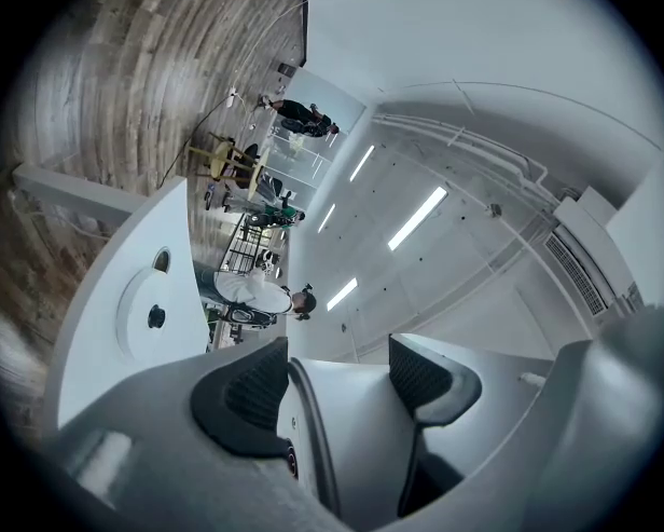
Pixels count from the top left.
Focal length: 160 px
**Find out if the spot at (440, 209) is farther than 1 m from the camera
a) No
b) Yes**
b

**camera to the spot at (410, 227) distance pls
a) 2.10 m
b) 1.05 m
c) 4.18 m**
a

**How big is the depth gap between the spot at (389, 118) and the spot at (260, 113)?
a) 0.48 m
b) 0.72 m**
b

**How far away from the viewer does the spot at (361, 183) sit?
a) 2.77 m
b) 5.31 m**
b

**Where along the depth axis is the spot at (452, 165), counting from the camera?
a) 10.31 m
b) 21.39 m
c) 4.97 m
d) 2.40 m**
d

